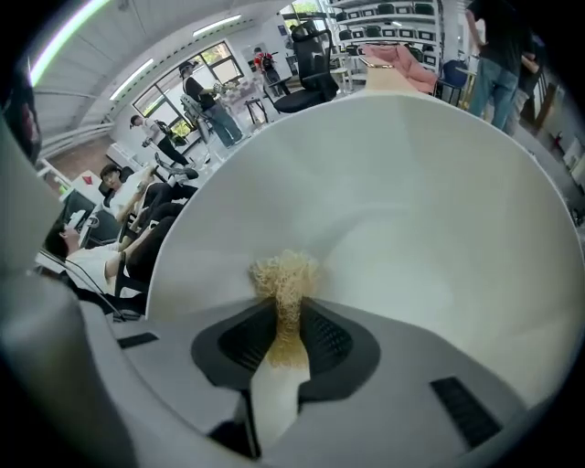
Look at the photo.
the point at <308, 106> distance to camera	0.94 meters
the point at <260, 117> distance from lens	2.37 meters
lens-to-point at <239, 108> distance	1.70 meters
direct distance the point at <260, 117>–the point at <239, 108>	0.80 meters
